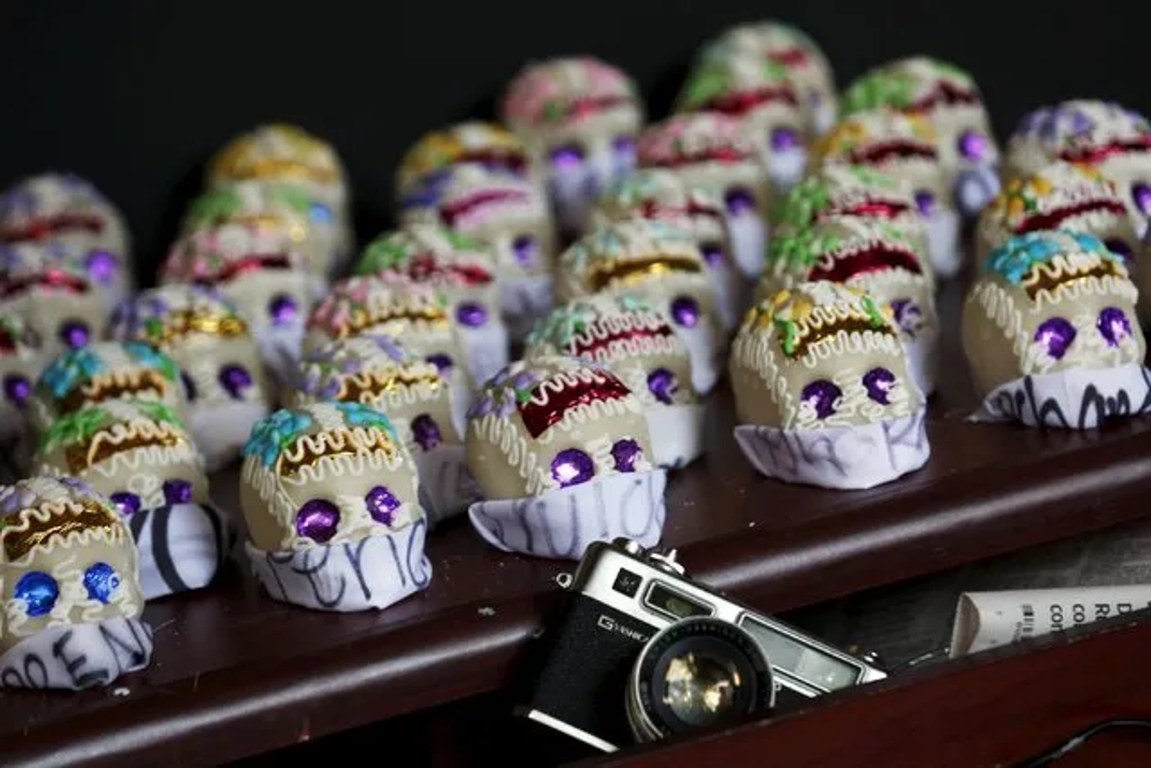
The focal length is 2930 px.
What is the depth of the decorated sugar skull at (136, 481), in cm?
148.1
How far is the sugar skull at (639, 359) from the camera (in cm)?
155.1
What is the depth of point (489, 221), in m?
1.893
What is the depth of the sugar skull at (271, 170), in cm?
201.3
